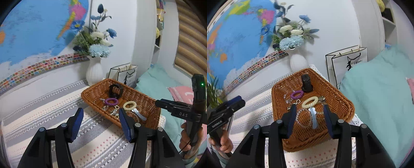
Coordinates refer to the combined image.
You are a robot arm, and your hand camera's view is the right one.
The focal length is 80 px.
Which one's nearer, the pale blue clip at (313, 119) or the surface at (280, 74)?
The pale blue clip at (313, 119).
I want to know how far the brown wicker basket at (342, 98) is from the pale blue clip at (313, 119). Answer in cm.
About 9.6 centimeters.
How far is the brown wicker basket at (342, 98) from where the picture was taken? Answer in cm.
About 18.7 centimeters.
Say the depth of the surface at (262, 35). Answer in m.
About 0.332 meters.
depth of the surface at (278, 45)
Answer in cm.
About 35.7 centimeters.
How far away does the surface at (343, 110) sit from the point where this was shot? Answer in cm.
About 18.3 centimeters.
